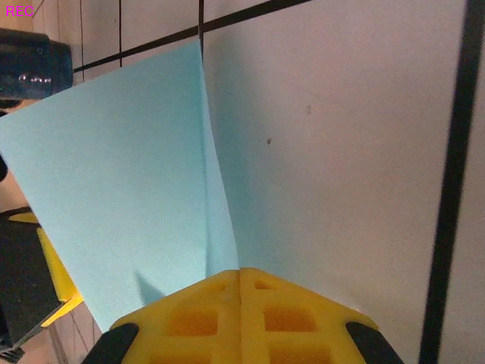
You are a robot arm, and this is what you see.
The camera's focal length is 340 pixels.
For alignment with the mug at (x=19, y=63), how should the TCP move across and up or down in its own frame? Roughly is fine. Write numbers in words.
Nineteen centimetres left / two centimetres up.
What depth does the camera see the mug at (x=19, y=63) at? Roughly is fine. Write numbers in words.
Thirty centimetres.
